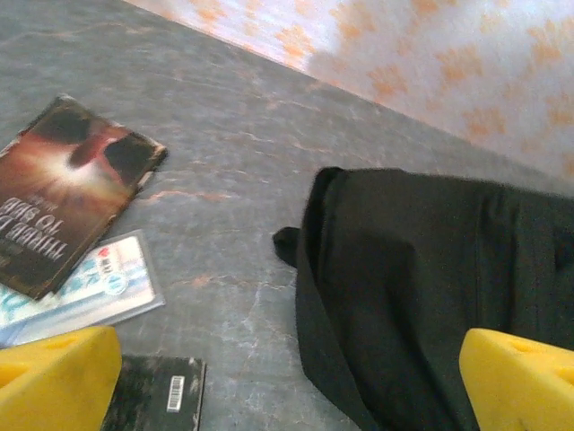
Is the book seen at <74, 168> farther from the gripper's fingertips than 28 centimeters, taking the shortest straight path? yes
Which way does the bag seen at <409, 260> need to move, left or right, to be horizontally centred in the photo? left
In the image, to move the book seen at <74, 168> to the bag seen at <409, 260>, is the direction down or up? down
